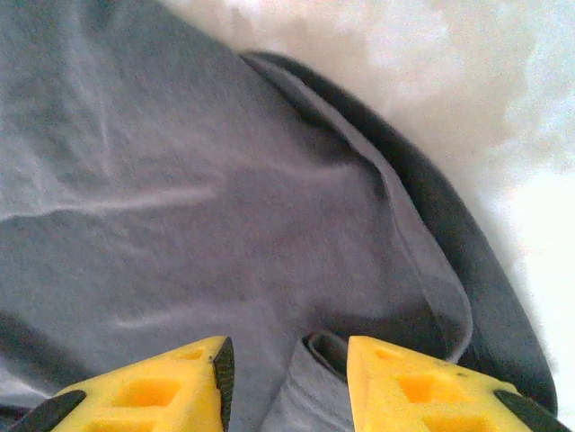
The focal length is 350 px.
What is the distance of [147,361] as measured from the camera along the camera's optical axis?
0.247 feet

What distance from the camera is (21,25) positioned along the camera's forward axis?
16.9 cm

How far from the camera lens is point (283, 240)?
160mm

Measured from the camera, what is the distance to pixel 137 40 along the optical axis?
155 millimetres

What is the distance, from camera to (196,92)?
0.152 m

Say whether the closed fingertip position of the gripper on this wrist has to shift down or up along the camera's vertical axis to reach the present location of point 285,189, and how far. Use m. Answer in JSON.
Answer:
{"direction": "up", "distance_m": 0.049}

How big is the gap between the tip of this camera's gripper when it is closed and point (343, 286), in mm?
65

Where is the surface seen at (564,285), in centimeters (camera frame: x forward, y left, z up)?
(12.2, -9.7, -2.3)

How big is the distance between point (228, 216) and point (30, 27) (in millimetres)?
131

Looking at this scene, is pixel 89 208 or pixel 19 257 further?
pixel 19 257

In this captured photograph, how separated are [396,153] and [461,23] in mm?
47

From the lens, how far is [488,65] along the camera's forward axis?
11.8cm

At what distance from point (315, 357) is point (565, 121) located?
12.3cm

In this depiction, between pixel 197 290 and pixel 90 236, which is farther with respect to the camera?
pixel 90 236

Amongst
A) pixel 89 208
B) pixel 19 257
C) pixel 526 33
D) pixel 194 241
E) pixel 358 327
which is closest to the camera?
pixel 526 33

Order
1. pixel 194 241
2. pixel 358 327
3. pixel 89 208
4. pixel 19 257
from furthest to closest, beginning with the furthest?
pixel 19 257 > pixel 89 208 > pixel 194 241 > pixel 358 327

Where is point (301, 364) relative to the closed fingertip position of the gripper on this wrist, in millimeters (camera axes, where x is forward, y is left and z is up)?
(57, -5, -26)

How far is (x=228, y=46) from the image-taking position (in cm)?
15.1

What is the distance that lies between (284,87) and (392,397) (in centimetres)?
11.5

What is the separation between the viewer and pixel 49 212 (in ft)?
0.709

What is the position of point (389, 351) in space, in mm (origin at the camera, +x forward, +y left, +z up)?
(80, -23, -30)

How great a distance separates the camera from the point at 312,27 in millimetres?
137

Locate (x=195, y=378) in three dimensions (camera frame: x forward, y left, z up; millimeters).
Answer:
(68, 18, -31)

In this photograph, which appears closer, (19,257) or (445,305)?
(445,305)

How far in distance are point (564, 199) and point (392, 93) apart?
69mm

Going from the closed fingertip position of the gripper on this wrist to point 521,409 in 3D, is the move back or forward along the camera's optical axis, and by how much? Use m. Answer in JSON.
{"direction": "back", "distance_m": 0.036}

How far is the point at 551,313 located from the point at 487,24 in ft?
0.337
